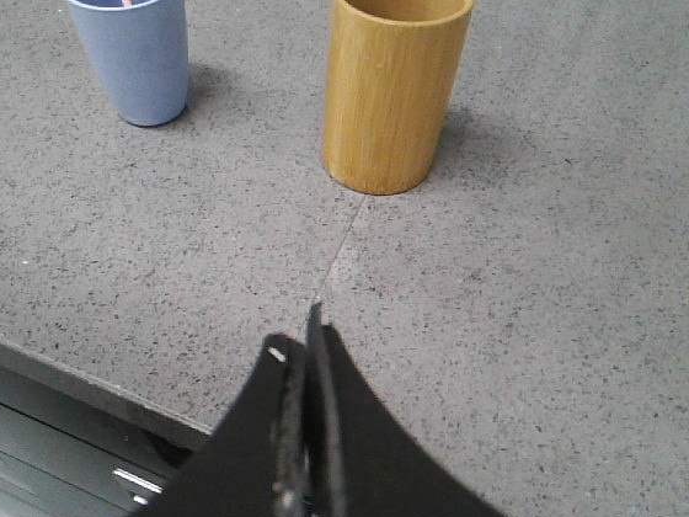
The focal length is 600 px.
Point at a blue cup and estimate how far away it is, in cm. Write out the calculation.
Location: (135, 44)
Edge pixels: (84, 44), (186, 34)
Size in pixels = √((186 − 84)² + (44 − 34)²) = 102 px
Physical size ≈ 6.9 cm
Depth = focal length × physical size / size in pixels = 600 × 6.9 / 102 = 40.6 cm
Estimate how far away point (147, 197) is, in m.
0.418
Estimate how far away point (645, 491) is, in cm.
28.8
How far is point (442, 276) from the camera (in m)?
0.373
